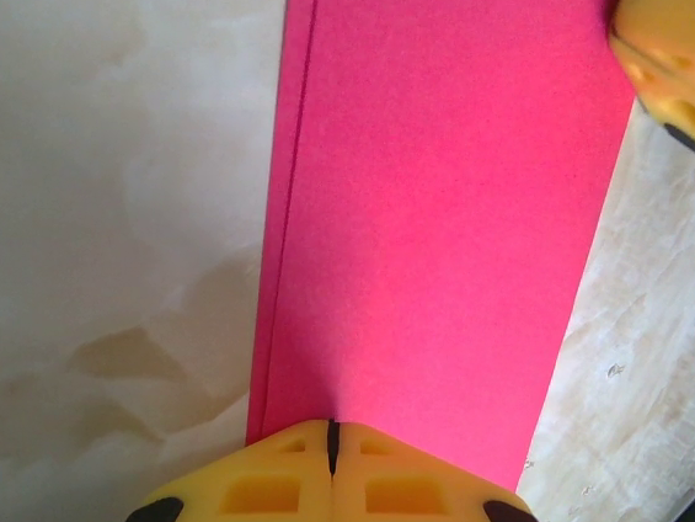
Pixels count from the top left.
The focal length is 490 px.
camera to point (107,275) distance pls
About 0.058 meters from the camera.
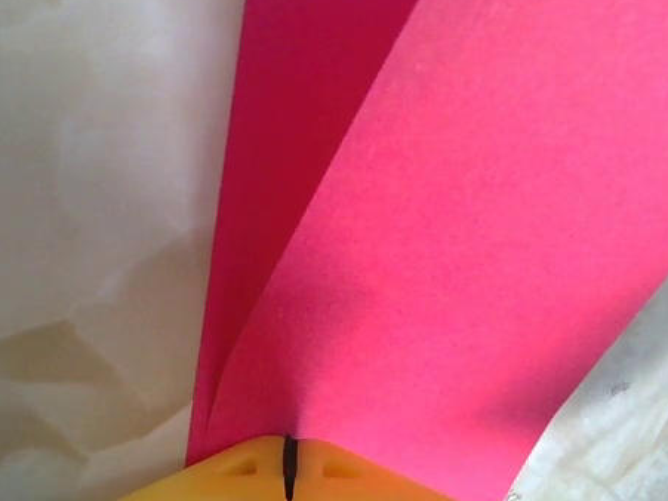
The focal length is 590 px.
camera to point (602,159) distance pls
About 0.111 meters from the camera.
